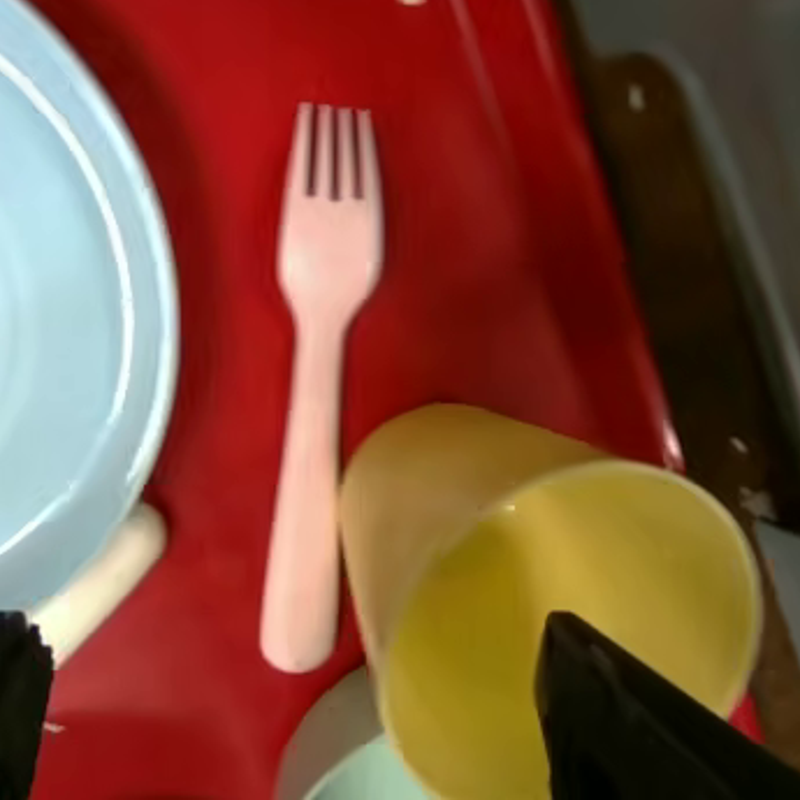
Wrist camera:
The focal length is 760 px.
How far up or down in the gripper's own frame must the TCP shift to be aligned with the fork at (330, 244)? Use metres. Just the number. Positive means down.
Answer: -0.02
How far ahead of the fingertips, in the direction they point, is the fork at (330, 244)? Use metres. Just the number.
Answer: 0.11
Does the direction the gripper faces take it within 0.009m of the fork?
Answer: nope
